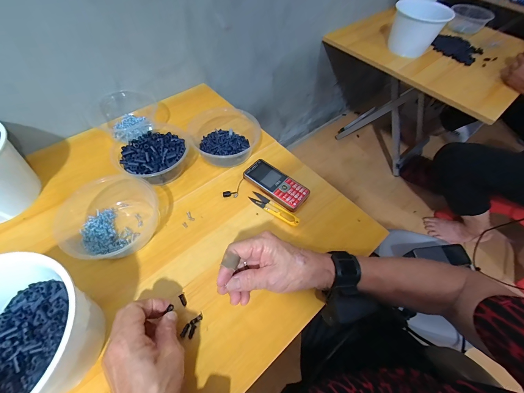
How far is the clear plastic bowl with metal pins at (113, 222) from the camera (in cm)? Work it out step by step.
Endpoints: (54, 220), (159, 219)
True span: about 17.7 cm
Span in pixels = sqrt((159 - 54)^2 + (220 - 219)^2) = 105 px
Focal length: about 240 px
Depth = focal length * true span / span in pixels = 240 * 17.7 / 105 = 40.5 cm
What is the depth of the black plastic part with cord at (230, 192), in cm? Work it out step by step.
Endpoints: (222, 195), (244, 179)
True span: about 5.2 cm
Span in pixels = sqrt((244 - 222)^2 + (195 - 179)^2) = 27 px
Depth = focal length * true span / span in pixels = 240 * 5.2 / 27 = 46.2 cm
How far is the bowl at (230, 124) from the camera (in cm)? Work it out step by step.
Endpoints: (187, 131), (261, 131)
True span: about 16.4 cm
Span in pixels = 261 - 187 = 74 px
Depth = focal length * true span / span in pixels = 240 * 16.4 / 74 = 53.2 cm
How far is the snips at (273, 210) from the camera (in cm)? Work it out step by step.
Endpoints: (248, 196), (297, 225)
True span: about 10.4 cm
Span in pixels = sqrt((297 - 248)^2 + (225 - 196)^2) = 57 px
Depth = focal length * true span / span in pixels = 240 * 10.4 / 57 = 43.8 cm
